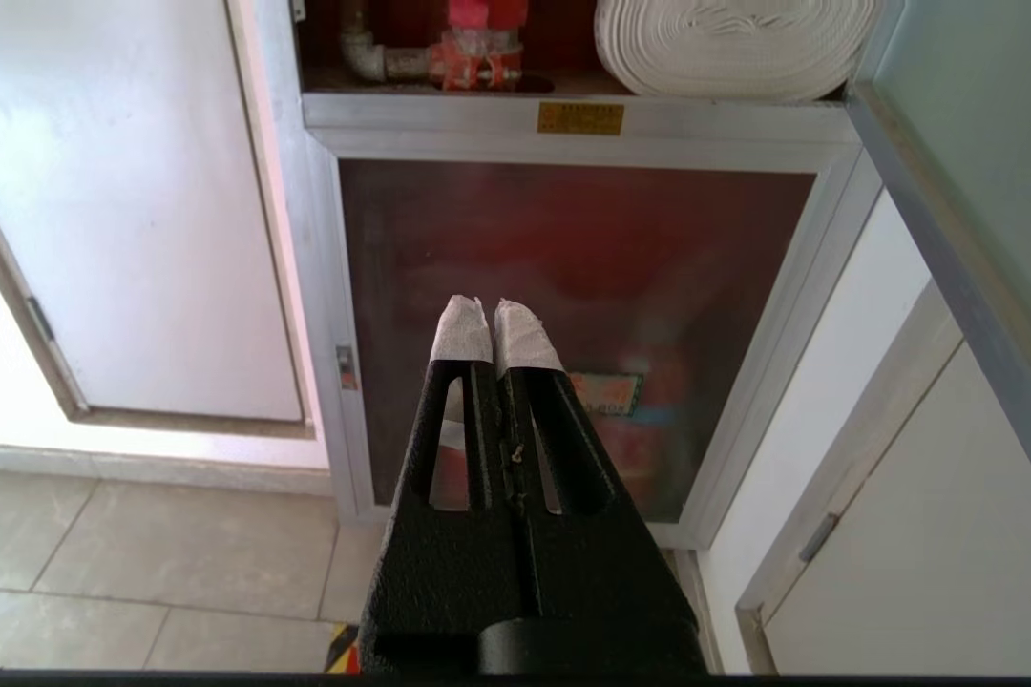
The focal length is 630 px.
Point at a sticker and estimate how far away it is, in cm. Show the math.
Pixel: (568, 117)
Opposite edges: (539, 116), (622, 119)
Span in pixels = sqrt((622 - 539)^2 + (119 - 116)^2) = 83 px
Actual span ≈ 9.2 cm
Depth = focal length * actual span / span in pixels = 630 * 9.2 / 83 = 69.8 cm
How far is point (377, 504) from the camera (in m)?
1.17
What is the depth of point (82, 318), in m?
1.25
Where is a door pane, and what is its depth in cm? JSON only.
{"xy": [636, 251], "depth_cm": 79.3}
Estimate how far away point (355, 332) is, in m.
0.92
